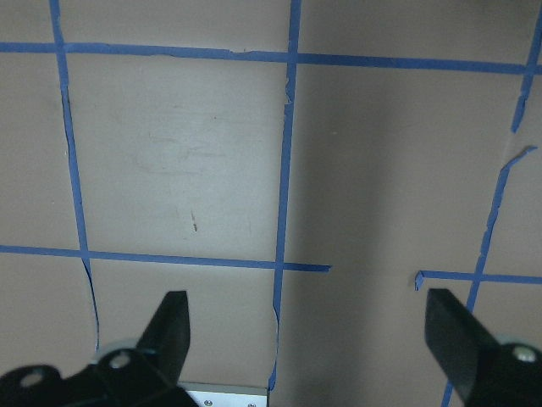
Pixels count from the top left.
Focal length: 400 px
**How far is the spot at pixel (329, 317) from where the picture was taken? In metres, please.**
0.502 metres

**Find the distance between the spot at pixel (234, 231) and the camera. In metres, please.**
0.465 metres

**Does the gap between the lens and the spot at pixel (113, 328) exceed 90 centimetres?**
nope

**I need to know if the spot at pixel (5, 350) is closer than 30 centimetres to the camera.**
nope

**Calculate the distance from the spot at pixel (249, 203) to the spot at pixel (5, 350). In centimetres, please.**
40.3 centimetres

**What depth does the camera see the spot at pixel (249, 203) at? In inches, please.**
17.8 inches

